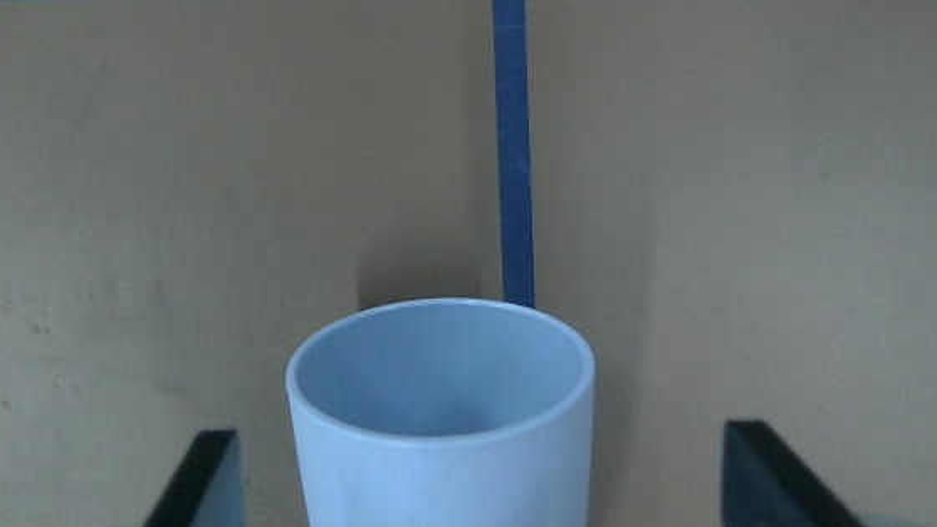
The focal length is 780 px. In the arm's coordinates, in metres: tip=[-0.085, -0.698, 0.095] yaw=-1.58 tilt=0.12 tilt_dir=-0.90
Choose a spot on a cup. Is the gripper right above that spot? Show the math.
Cup: at (442, 412)
Going straight down, the gripper lands at: (473, 435)
Offset right in the image ≈ 0.001 m
Offset up in the image ≈ -0.019 m (as if seen from straight overhead; perspective puts the point's pixel above the landing spot)
Image right, in the arm's axes = (cos(yaw), sin(yaw)) = (cos(-1.58), sin(-1.58)) = (-0.009, -1.000)
Image up, in the arm's axes = (-sin(yaw), cos(yaw)) = (1.000, -0.009)
Move = offset right × image right + offset up × image up = 0.001 × (-0.009, -1.000) + (-0.019) × (1.000, -0.009) = (-0.019, -0.001) m
New position = tip + move = (-0.085, -0.698) + (-0.019, -0.001) = (-0.104, -0.699) m
Length of the move = √((-0.019)² + (-0.001)²) = 0.019 m
Lined up (within 0.02 m)? 0.019 < 0.02, so yes
